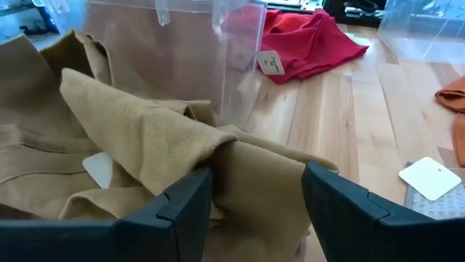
do i go right to grab the white tag at x=426, y=175? Reply YES or NO.
YES
Give me the in-plane correction for aiming the gripper at the tan towel at x=157, y=135.
left: 4.9 cm, up: 1.4 cm
how much further forward from the gripper tips to the white tag at x=426, y=175
~10.5 cm
Robot self-check: advance 10 cm in gripper direction; still short of the smooth rust-orange cloth at x=451, y=95? Reply YES or NO.
YES
Estimate the left/right move needed to align the gripper with the smooth rust-orange cloth at x=451, y=95.
right: 29.2 cm
